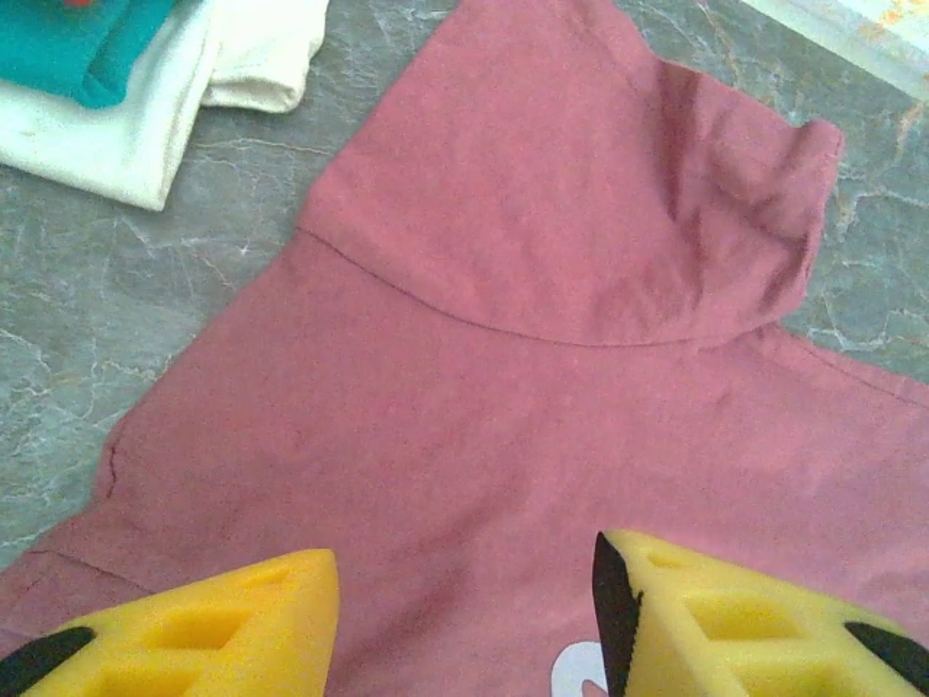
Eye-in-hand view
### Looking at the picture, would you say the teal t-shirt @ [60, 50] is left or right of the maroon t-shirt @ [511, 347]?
Left

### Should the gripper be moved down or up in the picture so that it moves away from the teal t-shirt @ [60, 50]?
Down

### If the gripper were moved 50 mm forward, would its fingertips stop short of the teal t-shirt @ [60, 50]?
Yes

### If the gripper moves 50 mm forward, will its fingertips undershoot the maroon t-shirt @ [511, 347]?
Yes

